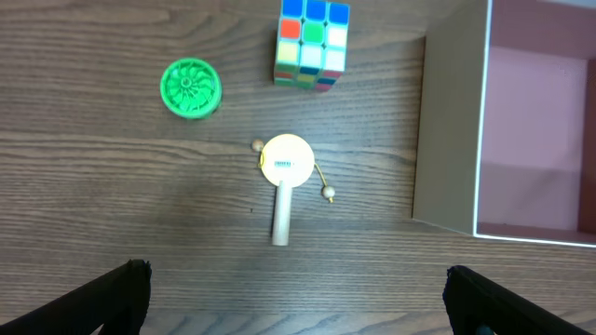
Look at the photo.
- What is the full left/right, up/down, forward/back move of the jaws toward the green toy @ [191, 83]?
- To get to the green toy @ [191, 83]: 0.093 metres to the left, 0.024 metres up and 0.195 metres forward.
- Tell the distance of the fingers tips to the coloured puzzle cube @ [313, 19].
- 0.211 metres away.
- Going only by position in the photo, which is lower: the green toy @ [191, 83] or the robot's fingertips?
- The robot's fingertips are lower in the photo.
